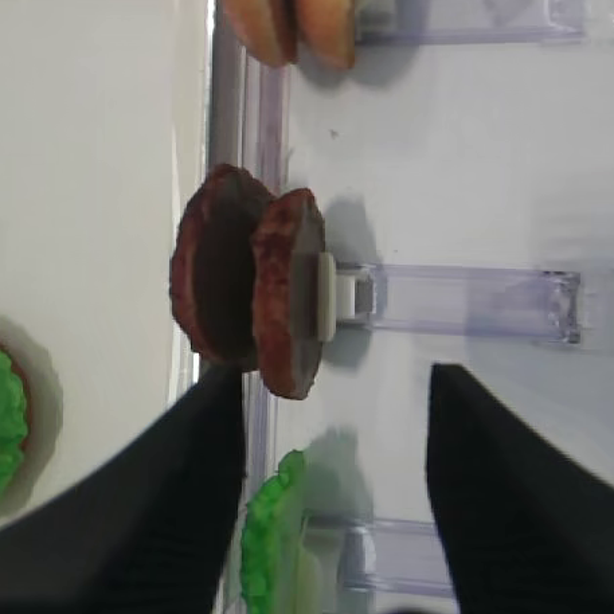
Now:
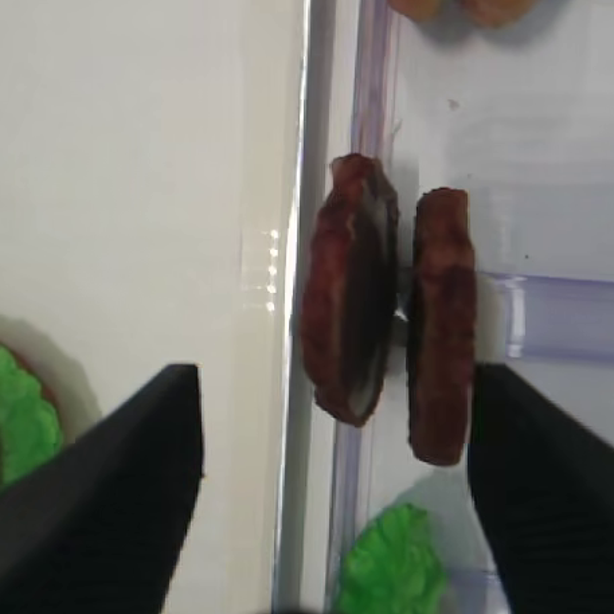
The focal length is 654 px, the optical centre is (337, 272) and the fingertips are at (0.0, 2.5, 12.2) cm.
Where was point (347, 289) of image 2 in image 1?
[196, 252]
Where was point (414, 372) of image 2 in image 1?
[250, 316]
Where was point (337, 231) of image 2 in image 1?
[195, 214]
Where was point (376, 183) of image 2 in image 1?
[242, 186]
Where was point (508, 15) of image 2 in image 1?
[337, 59]
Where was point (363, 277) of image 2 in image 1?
[224, 252]
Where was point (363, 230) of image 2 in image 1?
[228, 219]
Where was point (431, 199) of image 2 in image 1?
[284, 195]
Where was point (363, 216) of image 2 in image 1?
[231, 210]
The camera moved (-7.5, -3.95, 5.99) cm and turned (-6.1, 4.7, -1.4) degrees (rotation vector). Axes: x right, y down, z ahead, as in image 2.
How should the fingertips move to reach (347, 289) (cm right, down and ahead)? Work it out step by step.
Match in image 1: (196, 252)
Lens distortion: small
Corrected for the turn = (196, 252) rotated by (6.1, -4.7, 1.4) degrees = (138, 176)
Parallax in x = 138 - 347 = -209 px
Pixels from centre = 138 - 337 = -199 px
Depth = (focal length * move right - pixels from centre * move ahead) / parallax = (654 * (-7.5) - (-199) * 5.99) / (-209) = (-4905 - (-1192.01)) / (-209) = -3712.99 / (-209) = 17.8 cm
Right of the camera = (x - centre x) * depth / focal length = (347 - 337) * 17.8 / 654 = 0.3 cm
Down from the camera = (y - centre y) * depth / focal length = (289 - 272) * 17.8 / 654 = 0.5 cm
From the fingertips = (right, down, depth) - fingertips = (0.3, 0.5, 17.8) - (0.0, 2.5, 12.2) = (0.3, -2.0, 5.6) cm
Would the fingertips close on that exact spot? no
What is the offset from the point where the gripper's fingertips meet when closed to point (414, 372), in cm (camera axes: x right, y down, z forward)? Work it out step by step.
Match in image 1: (250, 316)
Lens distortion: small
Corrected for the turn = (250, 316) rotated by (6.1, -4.7, 1.4) degrees = (195, 244)
Parallax in x = 195 - 414 = -219 px
Pixels from centre = 195 - 337 = -142 px
Depth = (focal length * move right - pixels from centre * move ahead) / parallax = (654 * (-7.5) - (-142) * 5.99) / (-219) = (-4905 - (-850.58)) / (-219) = -4054.42 / (-219) = 18.5 cm
Right of the camera = (x - centre x) * depth / focal length = (414 - 337) * 18.5 / 654 = 2.2 cm
Down from the camera = (y - centre y) * depth / focal length = (372 - 272) * 18.5 / 654 = 2.8 cm
From the fingertips = (right, down, depth) - fingertips = (2.2, 2.8, 18.5) - (0.0, 2.5, 12.2) = (2.2, 0.3, 6.3) cm
Would the fingertips close on that exact spot? no
